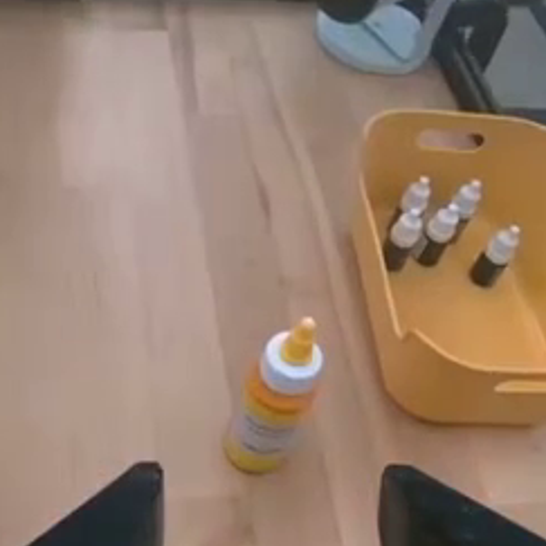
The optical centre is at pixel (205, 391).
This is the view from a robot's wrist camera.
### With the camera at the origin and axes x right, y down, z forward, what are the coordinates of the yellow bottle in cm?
(4.0, -0.9, 33.4)

